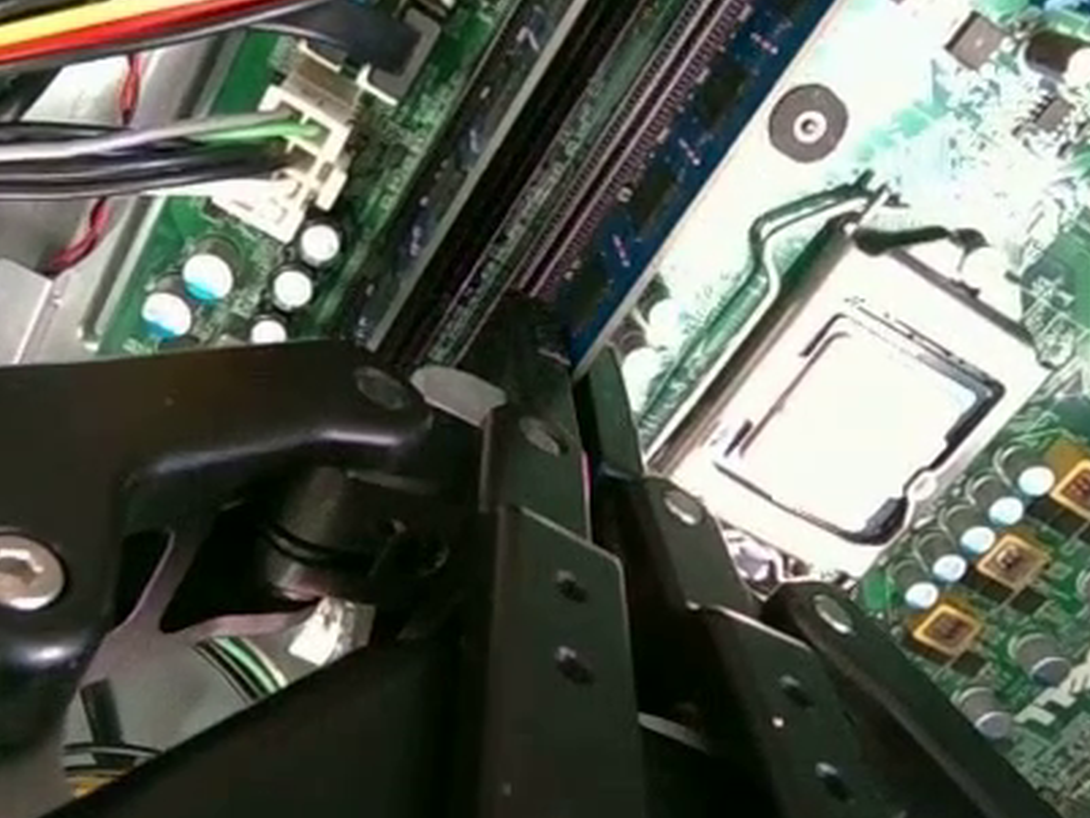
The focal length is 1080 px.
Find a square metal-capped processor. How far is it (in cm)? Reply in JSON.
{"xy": [857, 398], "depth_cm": 18.2}
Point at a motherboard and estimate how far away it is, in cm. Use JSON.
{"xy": [906, 123], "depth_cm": 16.4}
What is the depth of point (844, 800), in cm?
8.6
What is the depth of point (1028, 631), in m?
0.213
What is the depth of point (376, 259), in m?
0.166
